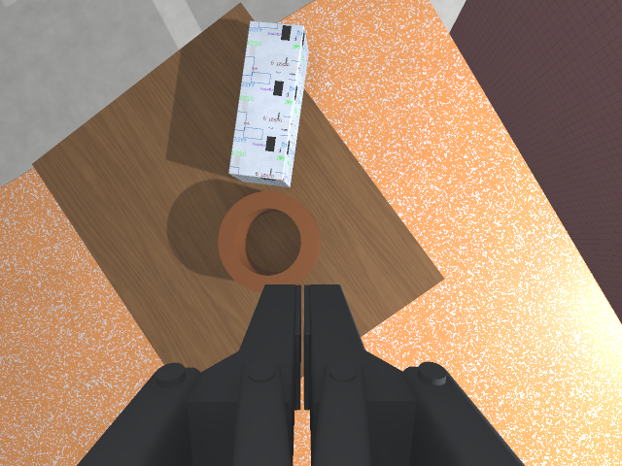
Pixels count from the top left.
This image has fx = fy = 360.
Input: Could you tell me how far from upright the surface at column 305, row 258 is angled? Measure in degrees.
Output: 90
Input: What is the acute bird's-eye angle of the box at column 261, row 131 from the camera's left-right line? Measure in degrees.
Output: 82
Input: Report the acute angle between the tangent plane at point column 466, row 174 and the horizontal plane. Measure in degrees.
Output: 0
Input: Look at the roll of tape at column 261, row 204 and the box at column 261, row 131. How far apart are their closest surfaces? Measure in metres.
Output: 0.013
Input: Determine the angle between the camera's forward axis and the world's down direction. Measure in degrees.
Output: 5
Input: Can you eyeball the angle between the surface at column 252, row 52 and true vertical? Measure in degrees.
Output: 90
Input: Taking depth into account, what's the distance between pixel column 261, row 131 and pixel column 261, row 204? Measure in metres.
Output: 0.080
